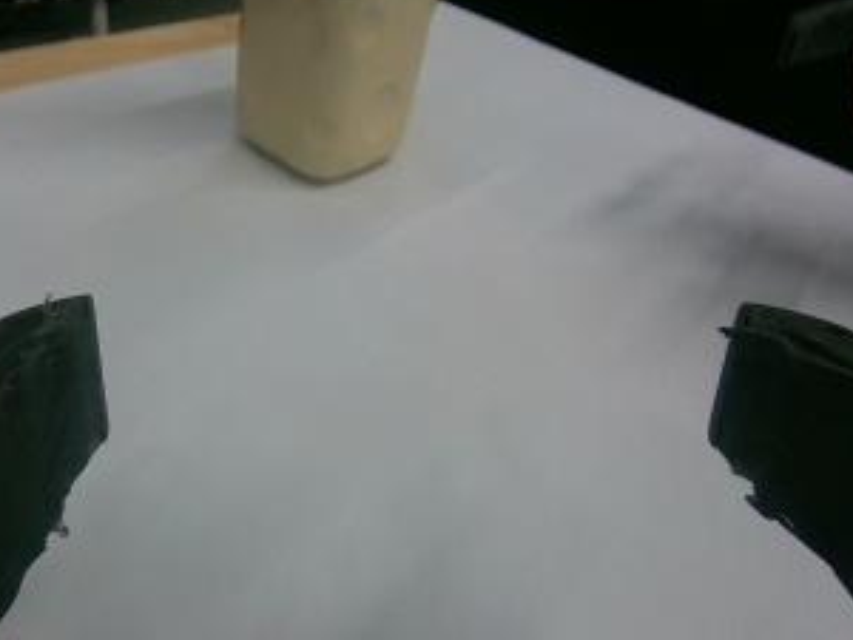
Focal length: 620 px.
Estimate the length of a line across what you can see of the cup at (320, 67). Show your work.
Physical size ~ 9.9 cm
Edge pixels: (237, 63), (418, 73)
Apparent size = sqrt((418 - 237)**2 + (73 - 63)**2) = 181 px
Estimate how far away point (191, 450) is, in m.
0.211
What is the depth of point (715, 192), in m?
0.432
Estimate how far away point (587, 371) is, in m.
0.274
